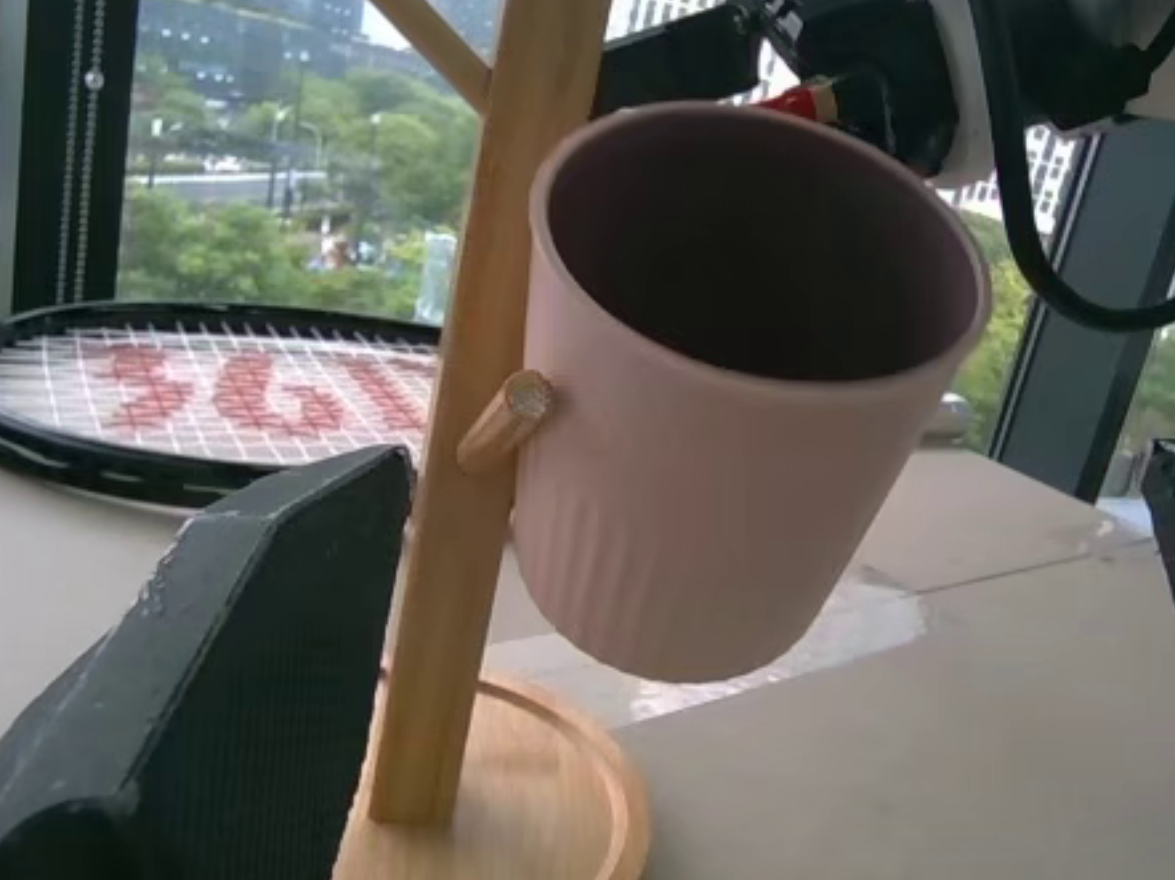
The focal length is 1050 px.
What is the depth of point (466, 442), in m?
0.204
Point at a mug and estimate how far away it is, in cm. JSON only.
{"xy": [737, 386], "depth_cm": 14.4}
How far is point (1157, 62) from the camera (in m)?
0.278
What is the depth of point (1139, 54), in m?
0.278
